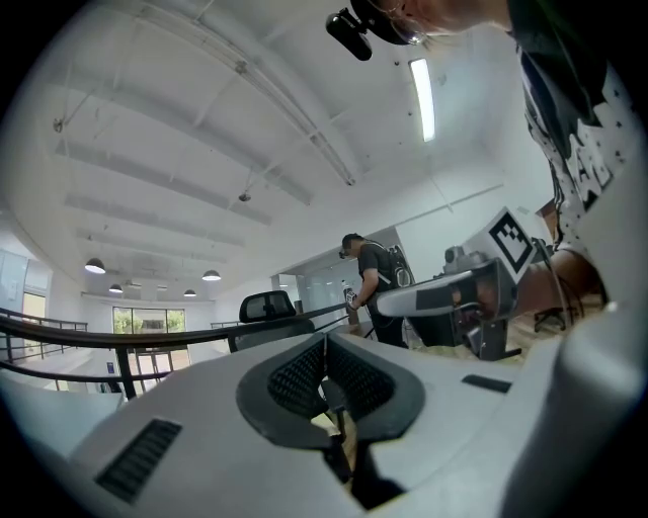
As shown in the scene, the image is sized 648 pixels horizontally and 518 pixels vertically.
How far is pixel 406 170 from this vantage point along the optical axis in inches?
99.63

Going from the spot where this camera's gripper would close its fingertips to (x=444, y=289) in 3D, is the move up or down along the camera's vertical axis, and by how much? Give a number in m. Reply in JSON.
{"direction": "up", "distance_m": 0.021}

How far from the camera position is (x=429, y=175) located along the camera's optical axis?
2.288 meters

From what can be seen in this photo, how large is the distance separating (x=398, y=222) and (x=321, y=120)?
81.02 inches

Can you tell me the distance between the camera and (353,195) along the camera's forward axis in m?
3.085

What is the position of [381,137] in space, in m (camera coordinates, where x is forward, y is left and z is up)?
(2.172, -1.038, 2.078)

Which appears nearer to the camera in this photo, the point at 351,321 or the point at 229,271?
the point at 351,321

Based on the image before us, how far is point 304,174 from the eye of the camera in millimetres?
2947

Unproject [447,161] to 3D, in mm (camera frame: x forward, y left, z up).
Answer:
(2117, -2361, 1782)

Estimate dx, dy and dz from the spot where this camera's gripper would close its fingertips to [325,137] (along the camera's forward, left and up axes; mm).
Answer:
(1868, -47, 1861)

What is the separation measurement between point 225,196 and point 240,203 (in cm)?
41.8

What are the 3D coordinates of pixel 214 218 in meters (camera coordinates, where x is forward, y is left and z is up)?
(3.435, 2.807, 0.979)

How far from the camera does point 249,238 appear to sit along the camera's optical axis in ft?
15.507

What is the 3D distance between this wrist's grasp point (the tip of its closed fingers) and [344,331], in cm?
162.0

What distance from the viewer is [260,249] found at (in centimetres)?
447.9

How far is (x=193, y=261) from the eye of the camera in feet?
14.663

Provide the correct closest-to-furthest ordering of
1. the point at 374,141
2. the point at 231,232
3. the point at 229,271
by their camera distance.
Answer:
the point at 374,141, the point at 231,232, the point at 229,271

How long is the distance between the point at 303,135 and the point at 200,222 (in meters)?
3.409

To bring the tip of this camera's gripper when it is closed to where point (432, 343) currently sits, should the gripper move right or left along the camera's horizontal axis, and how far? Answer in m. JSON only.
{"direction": "right", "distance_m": 0.135}

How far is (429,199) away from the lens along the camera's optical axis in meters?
2.275

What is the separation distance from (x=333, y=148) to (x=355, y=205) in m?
1.222

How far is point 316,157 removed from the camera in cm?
257.4

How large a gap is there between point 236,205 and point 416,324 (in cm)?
406.5

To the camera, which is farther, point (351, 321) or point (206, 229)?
point (206, 229)

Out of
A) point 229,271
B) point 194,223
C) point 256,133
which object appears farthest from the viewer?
point 229,271

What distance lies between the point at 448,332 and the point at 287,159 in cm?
312.3

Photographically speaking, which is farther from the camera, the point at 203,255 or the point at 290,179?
the point at 203,255
